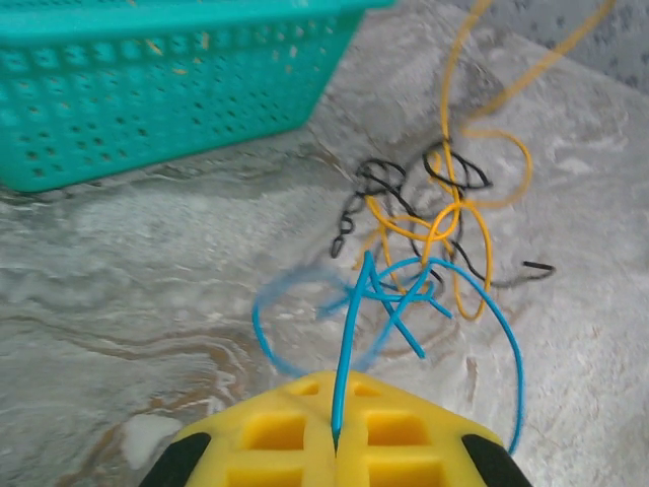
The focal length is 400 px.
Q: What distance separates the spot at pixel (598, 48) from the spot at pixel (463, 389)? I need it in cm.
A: Roughly 55.6 centimeters.
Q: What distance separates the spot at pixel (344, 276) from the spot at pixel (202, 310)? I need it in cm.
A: Roughly 7.7 centimeters.
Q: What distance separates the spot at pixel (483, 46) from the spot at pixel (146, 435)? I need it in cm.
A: Roughly 50.0 centimeters.
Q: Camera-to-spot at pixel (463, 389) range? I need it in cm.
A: Roughly 19.2 centimeters.
